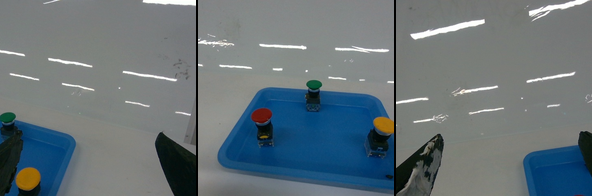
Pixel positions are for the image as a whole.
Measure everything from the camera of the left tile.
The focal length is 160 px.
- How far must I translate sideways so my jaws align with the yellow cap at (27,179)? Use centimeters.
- left: 8.3 centimeters
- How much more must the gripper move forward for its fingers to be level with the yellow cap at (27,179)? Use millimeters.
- 78 millimeters
